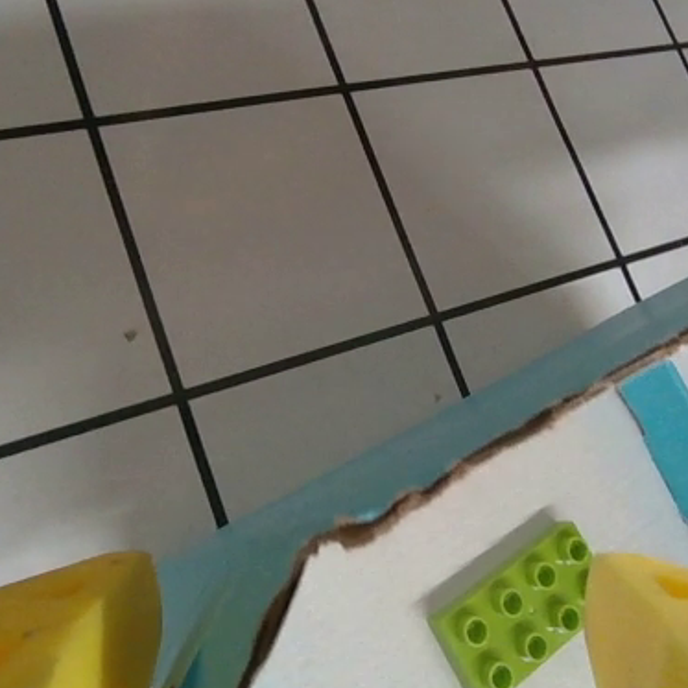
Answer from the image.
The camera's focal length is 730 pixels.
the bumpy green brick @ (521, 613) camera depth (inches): 9.4
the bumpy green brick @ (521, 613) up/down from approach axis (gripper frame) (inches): down: 4.7
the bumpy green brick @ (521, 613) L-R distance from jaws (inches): right: 2.0
